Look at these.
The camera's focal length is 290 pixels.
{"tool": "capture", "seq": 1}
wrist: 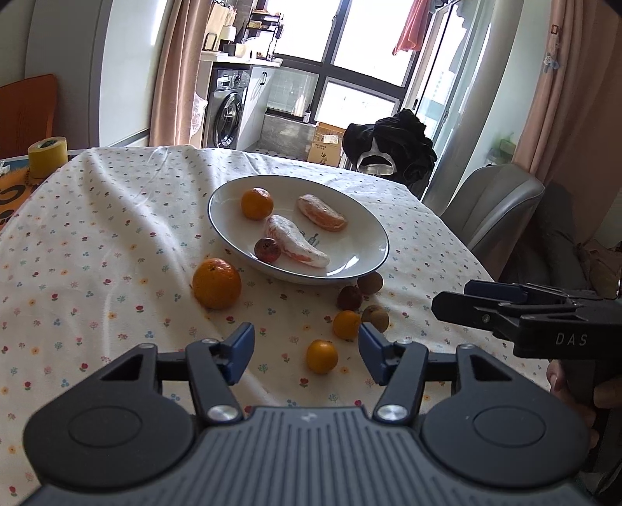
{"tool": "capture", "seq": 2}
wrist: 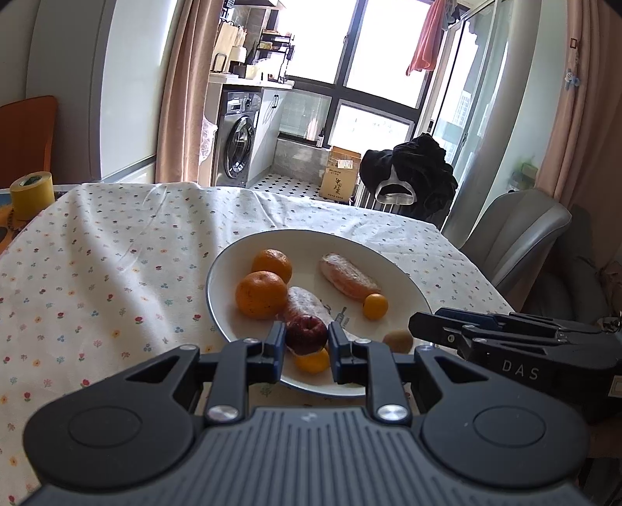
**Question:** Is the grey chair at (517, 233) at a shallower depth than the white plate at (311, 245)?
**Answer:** No.

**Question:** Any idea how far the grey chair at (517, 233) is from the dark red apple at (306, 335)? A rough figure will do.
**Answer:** 1177 mm.

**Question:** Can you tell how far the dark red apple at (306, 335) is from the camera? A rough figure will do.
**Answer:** 134 mm.

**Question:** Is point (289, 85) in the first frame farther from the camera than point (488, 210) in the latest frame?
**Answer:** Yes.

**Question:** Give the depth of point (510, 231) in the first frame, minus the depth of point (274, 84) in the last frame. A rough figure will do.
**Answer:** -840 mm.

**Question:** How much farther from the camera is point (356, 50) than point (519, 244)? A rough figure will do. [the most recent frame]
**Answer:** 1310 mm.

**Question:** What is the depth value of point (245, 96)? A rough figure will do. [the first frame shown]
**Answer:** 1932 mm.

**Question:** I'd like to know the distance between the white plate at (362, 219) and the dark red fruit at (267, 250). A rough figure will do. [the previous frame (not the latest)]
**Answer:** 153 mm.

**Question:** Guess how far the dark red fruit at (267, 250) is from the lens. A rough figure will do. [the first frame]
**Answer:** 284 mm.

